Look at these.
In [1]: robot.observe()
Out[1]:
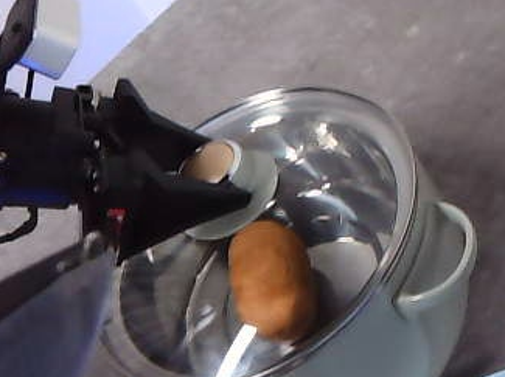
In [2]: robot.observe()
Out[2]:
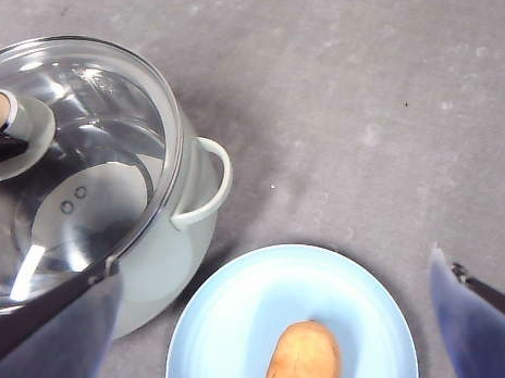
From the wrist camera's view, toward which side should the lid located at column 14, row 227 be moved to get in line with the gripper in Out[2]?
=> right
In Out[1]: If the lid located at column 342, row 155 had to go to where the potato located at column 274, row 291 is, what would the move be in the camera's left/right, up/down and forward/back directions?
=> 0.044 m left, 0.086 m down and 0.061 m back
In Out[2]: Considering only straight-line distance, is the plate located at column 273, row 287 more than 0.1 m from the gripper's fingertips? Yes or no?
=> yes
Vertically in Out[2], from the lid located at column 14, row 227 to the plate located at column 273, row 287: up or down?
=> down
